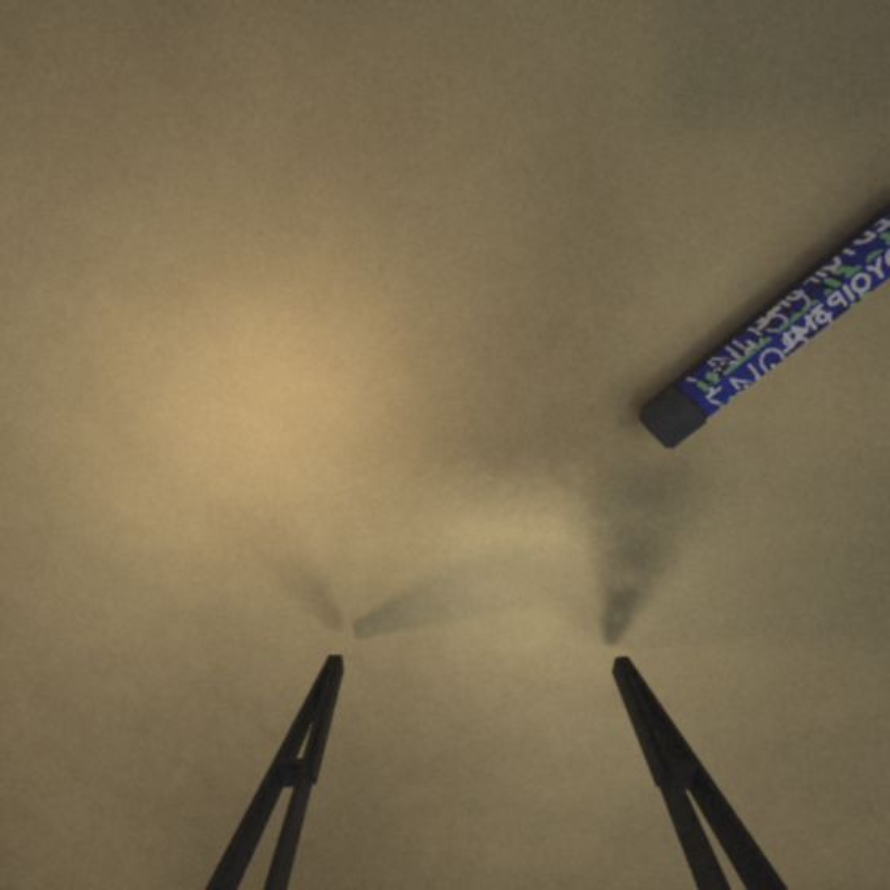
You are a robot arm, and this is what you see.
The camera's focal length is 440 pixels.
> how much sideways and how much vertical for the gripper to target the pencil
Roughly 2.3 inches to the right and 3.8 inches up.
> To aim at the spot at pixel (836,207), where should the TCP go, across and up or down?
Move 2.8 inches to the right and 4.7 inches up to align with the spot at pixel (836,207).
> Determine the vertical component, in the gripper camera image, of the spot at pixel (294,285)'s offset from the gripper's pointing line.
Should be 4.1 inches up.
